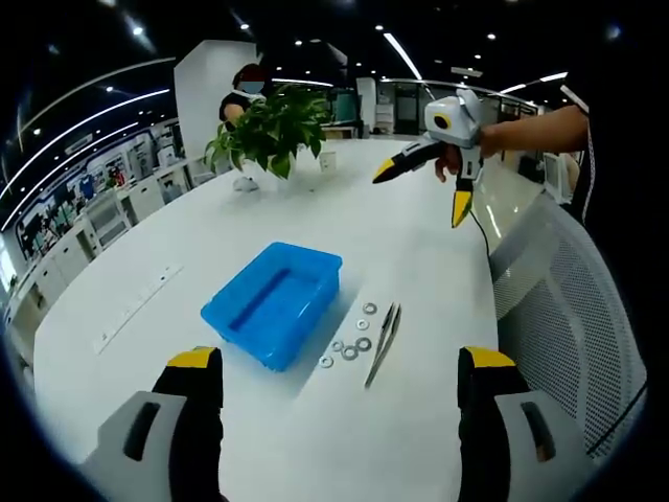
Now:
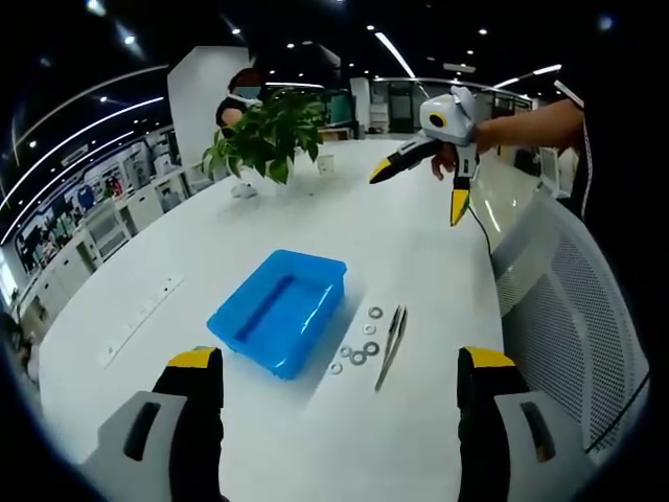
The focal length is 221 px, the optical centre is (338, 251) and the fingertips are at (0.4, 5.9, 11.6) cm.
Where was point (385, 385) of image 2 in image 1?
[376, 381]
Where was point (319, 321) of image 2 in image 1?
[312, 314]
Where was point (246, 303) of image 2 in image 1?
[241, 294]
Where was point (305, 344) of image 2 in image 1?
[298, 337]
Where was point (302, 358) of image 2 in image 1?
[294, 350]
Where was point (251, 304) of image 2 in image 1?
[246, 295]
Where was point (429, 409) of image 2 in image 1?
[423, 408]
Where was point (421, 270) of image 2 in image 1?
[419, 269]
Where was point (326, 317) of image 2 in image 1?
[320, 310]
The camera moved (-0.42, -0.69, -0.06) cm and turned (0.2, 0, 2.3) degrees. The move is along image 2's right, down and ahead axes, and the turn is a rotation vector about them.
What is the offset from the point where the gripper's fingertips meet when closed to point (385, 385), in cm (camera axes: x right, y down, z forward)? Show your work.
Same point in image 1: (376, 381)
Lens distortion: too large to triangulate
Estimated depth ≈ 20.4 cm
Right of the camera ≈ 5.0 cm
Down from the camera ≈ 14.5 cm
Offset = (right, down, depth) − fingertips = (5.0, 14.5, 20.4) − (0.4, 5.9, 11.6) = (4.6, 8.6, 8.8) cm
Is that point where the fingertips would close? no
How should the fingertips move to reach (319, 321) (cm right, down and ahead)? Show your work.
Same point in image 1: (312, 314)
Lens distortion: small
Without the rotation = (312, 314) rotated by (-0.2, 0, -2.3) degrees = (315, 316)
Shift in y = 316 − 321 = -5 px, too small to triangulate
Estimated depth ≈ 25.3 cm
Right of the camera ≈ -2.3 cm
Down from the camera ≈ 8.3 cm
Offset = (right, down, depth) − fingertips = (-2.3, 8.3, 25.3) − (0.4, 5.9, 11.6) = (-2.7, 2.4, 13.7) cm
Is that point where the fingertips would close? no
